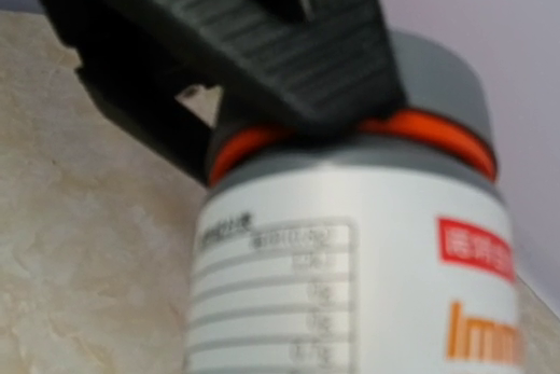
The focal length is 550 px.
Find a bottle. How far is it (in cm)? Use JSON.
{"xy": [352, 275], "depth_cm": 6.2}
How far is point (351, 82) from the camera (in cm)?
7.5
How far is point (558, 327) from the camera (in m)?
0.572
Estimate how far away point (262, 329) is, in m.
0.062
